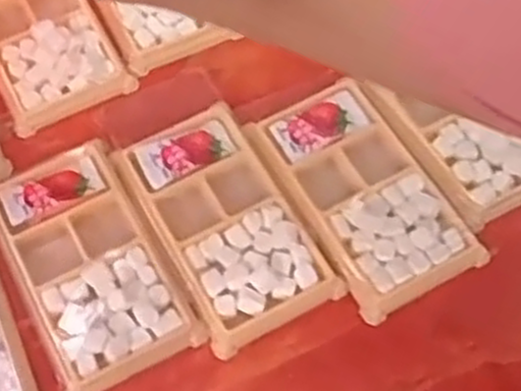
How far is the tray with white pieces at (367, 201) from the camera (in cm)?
44.3
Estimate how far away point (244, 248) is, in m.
0.434
